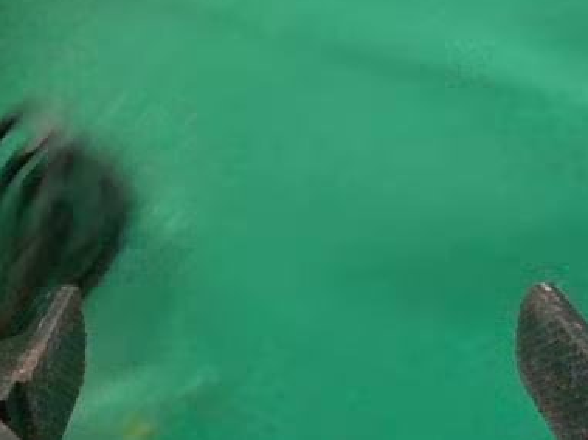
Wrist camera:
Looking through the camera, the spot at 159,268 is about 27 cm away.
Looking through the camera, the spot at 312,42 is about 28 cm away.
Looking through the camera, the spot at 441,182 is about 27 cm away.
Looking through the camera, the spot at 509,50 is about 27 cm away.
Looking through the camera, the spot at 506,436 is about 26 cm away.
